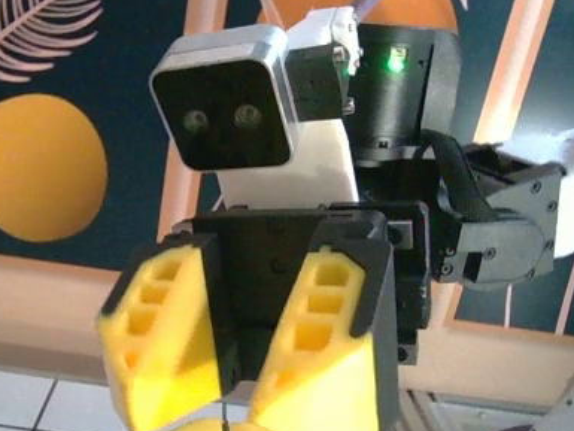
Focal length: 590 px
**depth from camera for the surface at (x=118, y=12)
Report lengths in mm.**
632 mm

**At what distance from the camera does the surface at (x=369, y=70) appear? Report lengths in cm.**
25.9 cm

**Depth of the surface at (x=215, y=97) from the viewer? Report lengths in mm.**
195 mm

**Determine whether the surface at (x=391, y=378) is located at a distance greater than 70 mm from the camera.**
yes

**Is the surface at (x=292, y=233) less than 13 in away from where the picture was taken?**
yes

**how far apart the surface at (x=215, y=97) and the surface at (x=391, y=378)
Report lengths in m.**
0.104 m

